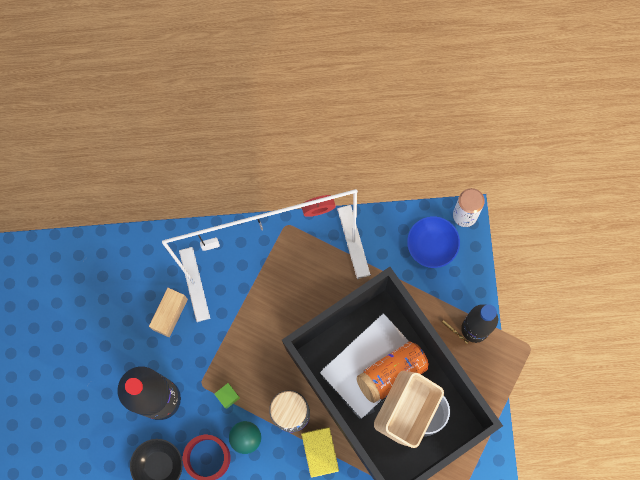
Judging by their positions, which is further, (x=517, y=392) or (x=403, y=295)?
(x=517, y=392)

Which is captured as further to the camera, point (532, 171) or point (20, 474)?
point (532, 171)

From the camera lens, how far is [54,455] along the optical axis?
238.0 centimetres

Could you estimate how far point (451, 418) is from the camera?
2.375 meters

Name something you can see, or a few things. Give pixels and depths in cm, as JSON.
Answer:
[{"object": "bottle", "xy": [480, 323], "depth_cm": 224.4}]

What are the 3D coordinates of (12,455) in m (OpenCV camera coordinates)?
(-0.640, 0.448, 2.382)

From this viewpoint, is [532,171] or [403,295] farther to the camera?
[532,171]

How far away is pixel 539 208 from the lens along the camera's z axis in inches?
125.96

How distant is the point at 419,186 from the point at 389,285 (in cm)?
91.9

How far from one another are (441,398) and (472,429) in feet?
0.597

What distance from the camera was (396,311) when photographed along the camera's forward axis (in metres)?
2.425

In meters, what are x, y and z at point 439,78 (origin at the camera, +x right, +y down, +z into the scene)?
(0.343, -0.463, 3.287)

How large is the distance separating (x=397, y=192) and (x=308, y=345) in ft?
2.992

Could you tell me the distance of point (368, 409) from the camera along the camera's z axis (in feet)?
7.614

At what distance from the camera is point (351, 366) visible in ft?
7.644

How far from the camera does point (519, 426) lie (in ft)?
10.084

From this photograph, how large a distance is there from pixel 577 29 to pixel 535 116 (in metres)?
0.293

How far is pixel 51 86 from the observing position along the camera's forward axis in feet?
10.850
